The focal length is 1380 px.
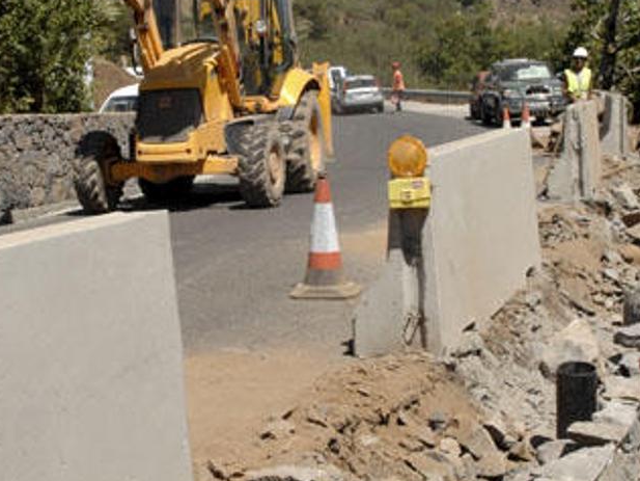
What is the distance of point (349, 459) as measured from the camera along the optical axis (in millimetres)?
6746

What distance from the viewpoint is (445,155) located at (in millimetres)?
8756

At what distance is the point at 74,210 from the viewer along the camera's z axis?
1651 centimetres

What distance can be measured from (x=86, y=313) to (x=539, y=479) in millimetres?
1674

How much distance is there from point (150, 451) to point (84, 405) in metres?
0.53

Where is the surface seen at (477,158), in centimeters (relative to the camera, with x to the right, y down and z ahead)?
(110, -57, 972)

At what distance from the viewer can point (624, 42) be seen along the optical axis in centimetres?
2825

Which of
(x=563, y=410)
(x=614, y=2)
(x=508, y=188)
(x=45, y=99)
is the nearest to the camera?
(x=563, y=410)

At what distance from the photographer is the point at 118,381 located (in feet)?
16.0

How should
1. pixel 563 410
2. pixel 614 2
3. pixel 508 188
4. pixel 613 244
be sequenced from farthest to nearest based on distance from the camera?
pixel 614 2 > pixel 613 244 > pixel 508 188 > pixel 563 410

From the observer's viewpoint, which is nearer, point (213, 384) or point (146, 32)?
point (213, 384)

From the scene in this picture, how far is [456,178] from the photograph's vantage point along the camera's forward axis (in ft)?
29.6

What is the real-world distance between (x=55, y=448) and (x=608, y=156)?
17849 millimetres

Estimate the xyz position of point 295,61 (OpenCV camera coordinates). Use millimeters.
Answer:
(-336, -2405, 18589)

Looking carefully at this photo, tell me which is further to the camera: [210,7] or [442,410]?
[210,7]

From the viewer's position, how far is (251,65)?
55.8 feet

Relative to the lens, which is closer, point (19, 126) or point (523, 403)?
point (523, 403)

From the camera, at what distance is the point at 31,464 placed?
14.0ft

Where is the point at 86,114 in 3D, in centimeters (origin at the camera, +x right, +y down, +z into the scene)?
(-304, -164, 1789)

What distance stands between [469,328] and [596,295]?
12.7 feet

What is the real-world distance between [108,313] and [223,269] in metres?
6.86

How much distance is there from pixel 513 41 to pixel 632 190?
48165 mm

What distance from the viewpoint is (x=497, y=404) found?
845cm
